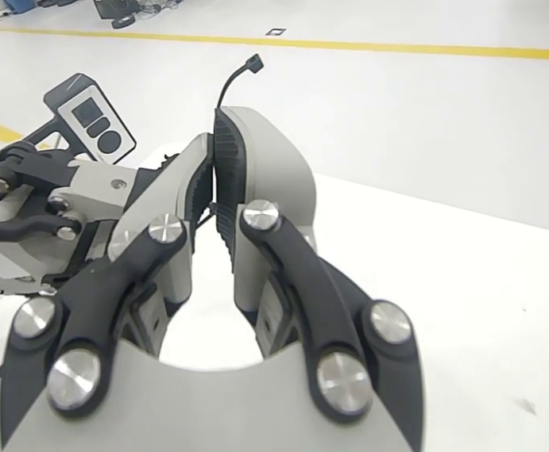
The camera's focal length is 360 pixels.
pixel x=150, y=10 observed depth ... 3.06 m
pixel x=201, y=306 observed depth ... 0.42 m
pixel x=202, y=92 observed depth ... 1.95 m
